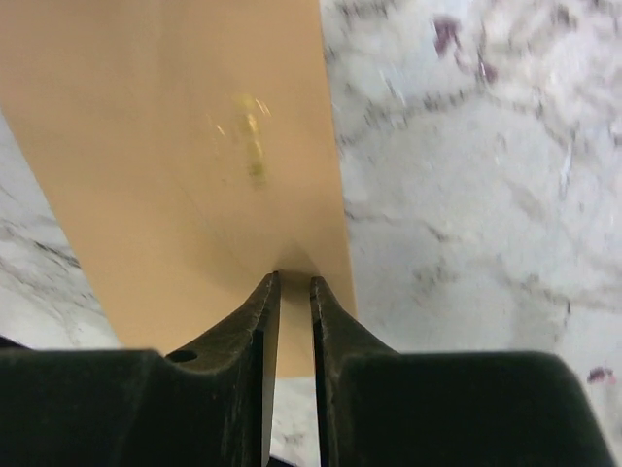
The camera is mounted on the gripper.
**Question:** What's the z-distance of the paper at 176,146 from the camera?
**Answer:** Its depth is about 12.6 cm.

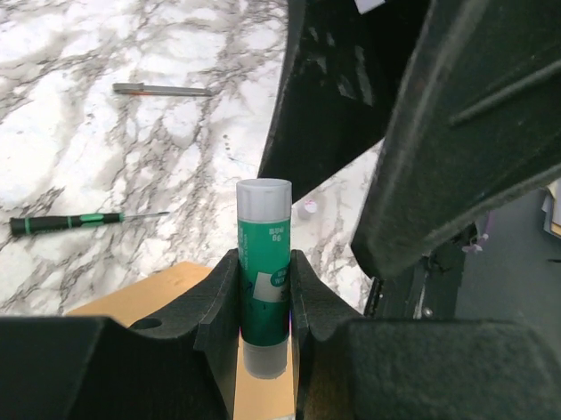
**Question:** What's the z-distance of point 67,84 from the camera?
**Answer:** Its depth is about 43.0 cm.

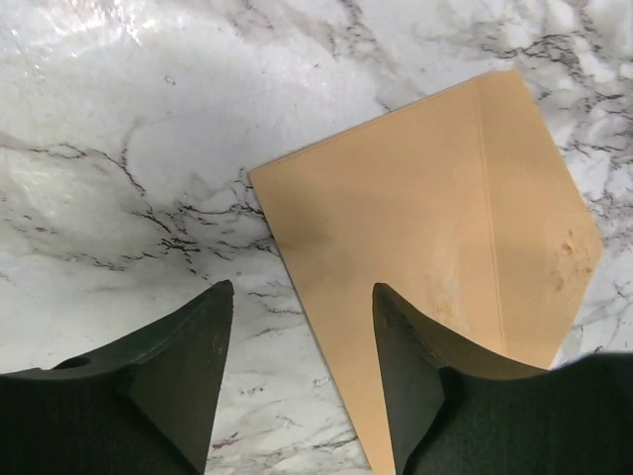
**Question:** What's the z-distance of point 258,179 from the camera?
**Answer:** Its depth is about 15.3 cm.

